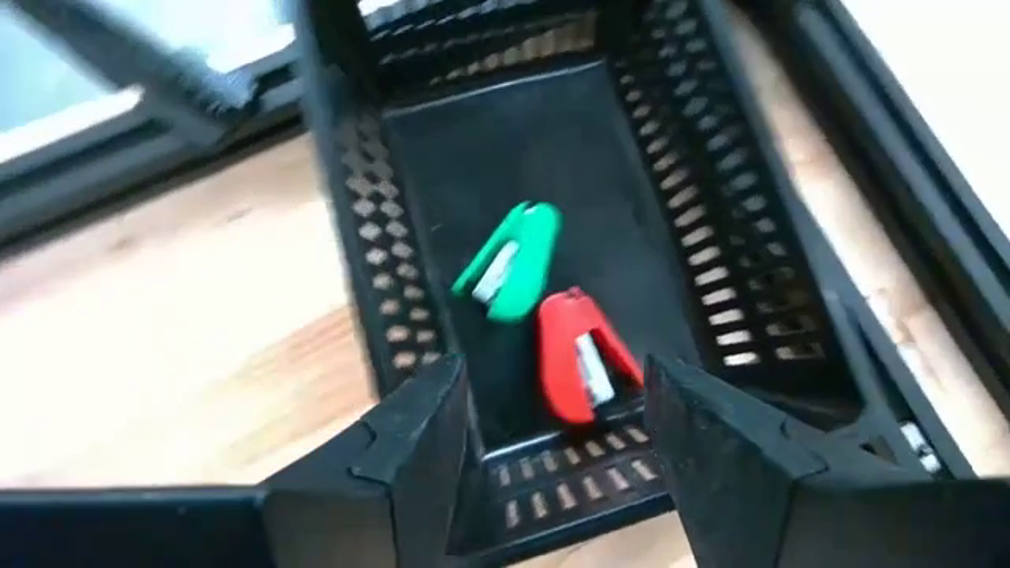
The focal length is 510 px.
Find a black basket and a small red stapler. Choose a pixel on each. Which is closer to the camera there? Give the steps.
Black basket: pixel (496, 103), depth ≈ 18.5 cm
Small red stapler: pixel (576, 330), depth ≈ 15.9 cm
Depths: 15.9 < 18.5
Answer: small red stapler
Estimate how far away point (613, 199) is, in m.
0.18
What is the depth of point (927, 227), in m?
0.17
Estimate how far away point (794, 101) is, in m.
0.19
